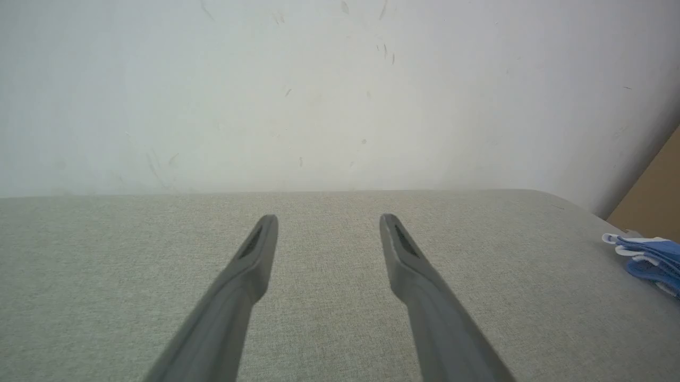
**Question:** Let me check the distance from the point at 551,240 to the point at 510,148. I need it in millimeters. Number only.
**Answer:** 380

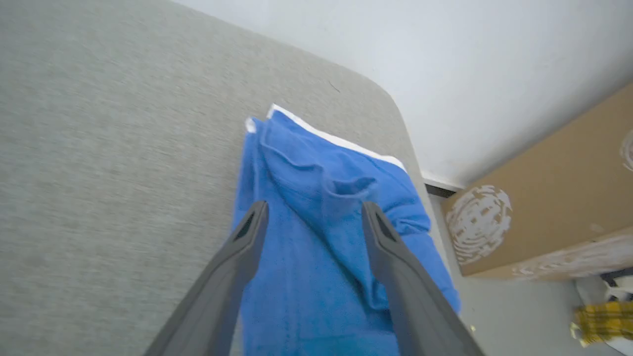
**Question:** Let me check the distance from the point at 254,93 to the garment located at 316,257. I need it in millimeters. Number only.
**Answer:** 181

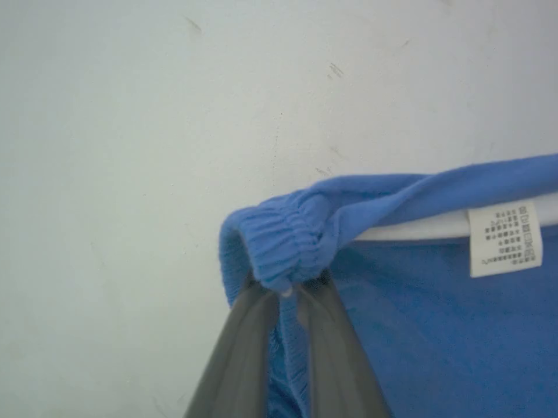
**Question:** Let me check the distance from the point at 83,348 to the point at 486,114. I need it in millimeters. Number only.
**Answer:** 554

